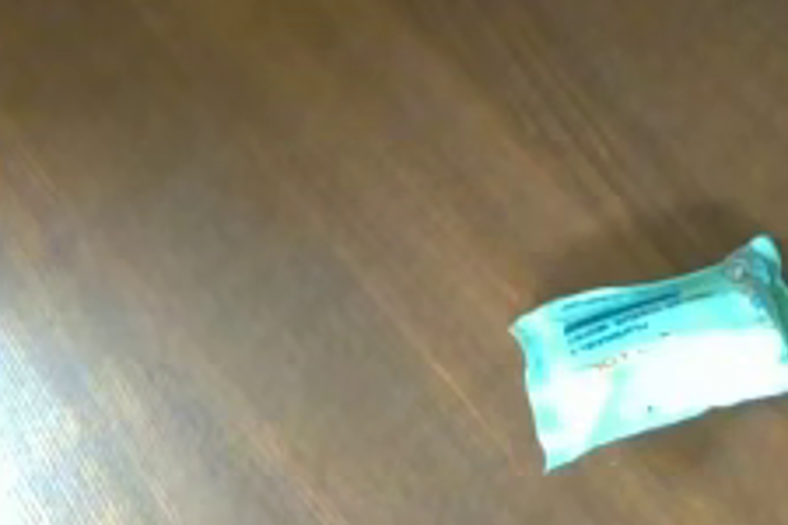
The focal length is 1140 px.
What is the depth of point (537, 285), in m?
0.509
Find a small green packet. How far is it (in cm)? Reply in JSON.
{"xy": [653, 355], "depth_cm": 45.1}
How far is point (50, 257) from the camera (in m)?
0.539
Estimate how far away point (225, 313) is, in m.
0.519
